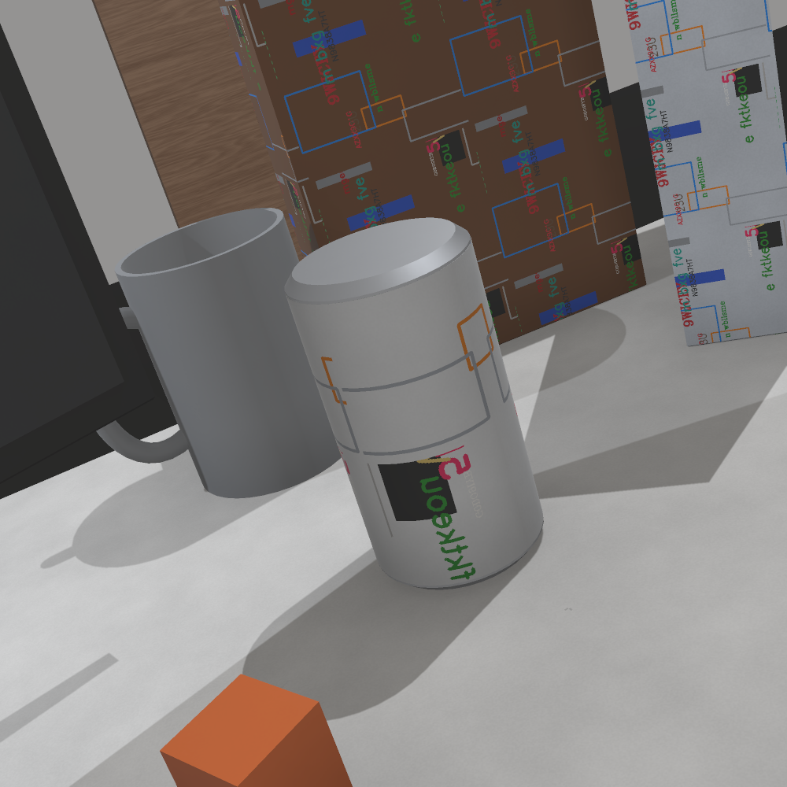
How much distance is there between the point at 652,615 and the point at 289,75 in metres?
0.30

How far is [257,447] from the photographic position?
1.578 feet

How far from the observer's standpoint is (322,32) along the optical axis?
49.0 cm

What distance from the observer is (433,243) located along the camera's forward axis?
347mm

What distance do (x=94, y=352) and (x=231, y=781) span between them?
164 mm

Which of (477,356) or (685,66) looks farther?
(685,66)

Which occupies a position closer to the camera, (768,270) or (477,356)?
(477,356)

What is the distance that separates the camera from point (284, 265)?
470 mm

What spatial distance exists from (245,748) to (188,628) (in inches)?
5.04

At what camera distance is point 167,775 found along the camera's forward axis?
1.106 feet

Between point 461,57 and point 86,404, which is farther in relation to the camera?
point 461,57

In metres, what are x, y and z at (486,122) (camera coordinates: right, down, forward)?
(0.047, -0.135, 0.529)

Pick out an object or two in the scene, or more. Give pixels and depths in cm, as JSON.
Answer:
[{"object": "mug", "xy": [227, 355], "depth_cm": 46.2}]

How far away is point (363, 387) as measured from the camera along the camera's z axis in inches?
13.73

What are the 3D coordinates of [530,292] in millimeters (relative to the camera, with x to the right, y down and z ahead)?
(73, -54, 567)

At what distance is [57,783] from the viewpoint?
34.9cm

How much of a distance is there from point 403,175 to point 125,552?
0.22 meters

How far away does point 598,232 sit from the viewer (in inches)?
22.37
